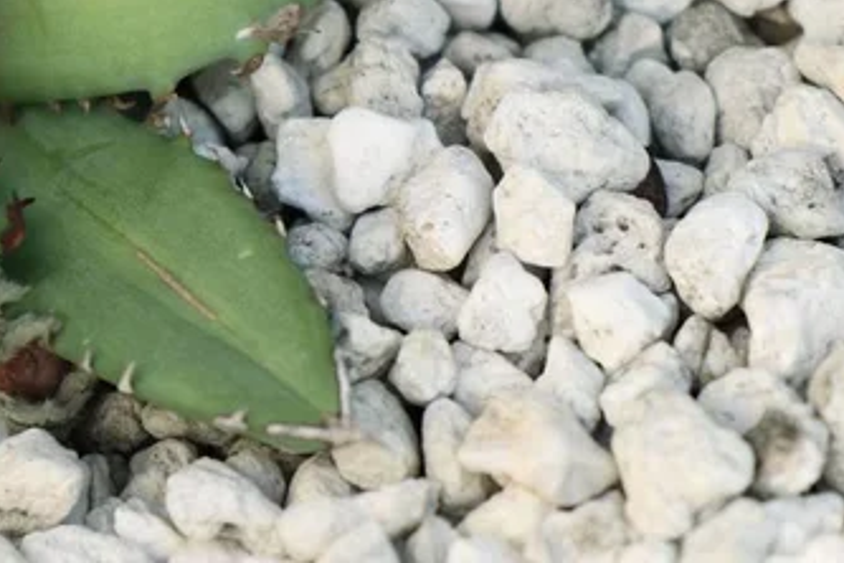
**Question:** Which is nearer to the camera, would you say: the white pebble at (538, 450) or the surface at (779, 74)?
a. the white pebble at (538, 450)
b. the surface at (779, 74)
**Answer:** a

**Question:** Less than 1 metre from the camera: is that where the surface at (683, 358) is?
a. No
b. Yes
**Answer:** b

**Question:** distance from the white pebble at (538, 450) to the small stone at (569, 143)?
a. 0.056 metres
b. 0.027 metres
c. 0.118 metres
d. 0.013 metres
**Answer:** a

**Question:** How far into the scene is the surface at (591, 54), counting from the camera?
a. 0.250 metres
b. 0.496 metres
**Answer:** b

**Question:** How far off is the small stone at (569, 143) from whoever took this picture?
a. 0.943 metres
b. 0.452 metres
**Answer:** b

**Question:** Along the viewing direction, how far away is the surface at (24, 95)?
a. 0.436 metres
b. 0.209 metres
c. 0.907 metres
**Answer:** a

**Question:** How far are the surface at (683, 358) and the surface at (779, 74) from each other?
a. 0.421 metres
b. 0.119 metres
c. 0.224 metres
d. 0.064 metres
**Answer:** d

